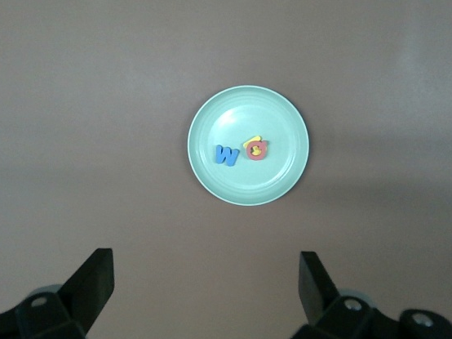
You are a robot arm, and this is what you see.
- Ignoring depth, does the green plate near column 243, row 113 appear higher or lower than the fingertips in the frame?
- higher
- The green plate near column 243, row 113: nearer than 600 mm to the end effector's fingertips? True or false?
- true
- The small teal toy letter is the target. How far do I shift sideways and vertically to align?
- 10 mm to the right / 17 mm up
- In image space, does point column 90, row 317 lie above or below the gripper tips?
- below
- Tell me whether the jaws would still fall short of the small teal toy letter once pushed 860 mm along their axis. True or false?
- false
